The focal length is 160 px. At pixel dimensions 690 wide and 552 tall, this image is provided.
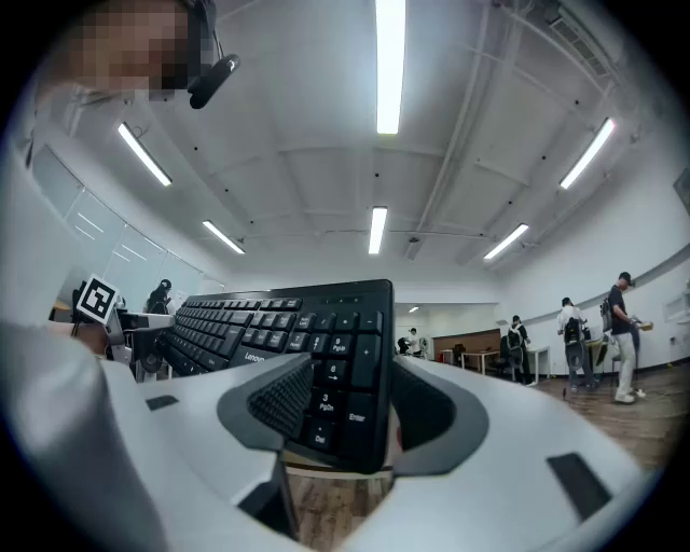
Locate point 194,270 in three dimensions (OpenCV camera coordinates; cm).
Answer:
(-411.9, -19.2, 345.7)

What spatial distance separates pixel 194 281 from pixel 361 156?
16.639 ft

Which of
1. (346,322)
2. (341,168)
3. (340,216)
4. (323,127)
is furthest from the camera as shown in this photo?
(340,216)

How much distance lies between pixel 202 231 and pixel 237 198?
180.0 cm

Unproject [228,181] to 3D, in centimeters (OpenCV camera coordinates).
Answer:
(-243.5, -195.2, 261.6)

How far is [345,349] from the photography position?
133mm

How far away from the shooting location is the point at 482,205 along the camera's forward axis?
2.795 m

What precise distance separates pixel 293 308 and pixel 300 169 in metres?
3.233

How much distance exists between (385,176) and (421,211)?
52.52 inches

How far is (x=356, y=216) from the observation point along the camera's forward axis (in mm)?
3570

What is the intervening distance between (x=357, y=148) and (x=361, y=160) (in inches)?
9.27

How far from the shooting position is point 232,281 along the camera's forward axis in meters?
4.364

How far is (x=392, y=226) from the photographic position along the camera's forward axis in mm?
3534

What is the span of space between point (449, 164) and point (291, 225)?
3482 millimetres

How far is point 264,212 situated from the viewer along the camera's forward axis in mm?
3616

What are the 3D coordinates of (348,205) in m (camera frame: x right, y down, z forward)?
(0.032, -1.604, 3.469)

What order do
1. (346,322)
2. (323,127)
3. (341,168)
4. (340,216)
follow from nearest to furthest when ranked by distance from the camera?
(346,322)
(323,127)
(341,168)
(340,216)

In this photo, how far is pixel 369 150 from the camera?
2186mm

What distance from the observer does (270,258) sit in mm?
4582

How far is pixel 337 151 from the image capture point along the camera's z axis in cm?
224.4

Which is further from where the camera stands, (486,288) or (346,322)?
(486,288)

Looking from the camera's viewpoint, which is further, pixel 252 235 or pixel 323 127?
pixel 252 235

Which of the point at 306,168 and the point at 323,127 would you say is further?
the point at 306,168
